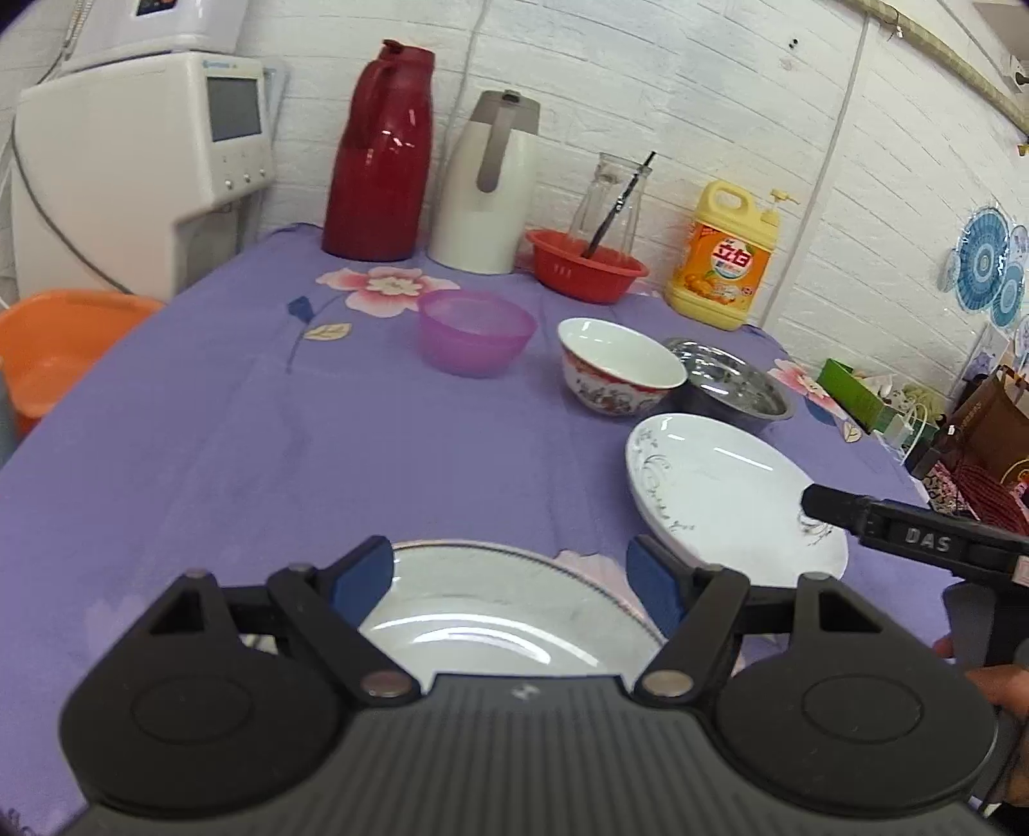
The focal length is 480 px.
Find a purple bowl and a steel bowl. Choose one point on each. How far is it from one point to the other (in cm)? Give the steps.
Purple bowl: pixel (480, 341), depth ~ 35.3 cm
Steel bowl: pixel (723, 379), depth ~ 46.5 cm
Difference in the image plane ~ 23.6 cm
Depth difference = 46.5 - 35.3 = 11.2 cm
Distance = sqrt(difference in the image plane**2 + depth difference**2) = sqrt(23.6**2 + 11.2**2) = 26.1 cm
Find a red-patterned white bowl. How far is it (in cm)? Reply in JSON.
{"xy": [602, 381], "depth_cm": 35.0}
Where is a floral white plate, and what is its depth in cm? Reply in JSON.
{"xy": [716, 494], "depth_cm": 33.8}
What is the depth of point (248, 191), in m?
0.54
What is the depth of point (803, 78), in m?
0.58
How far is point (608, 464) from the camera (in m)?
0.33
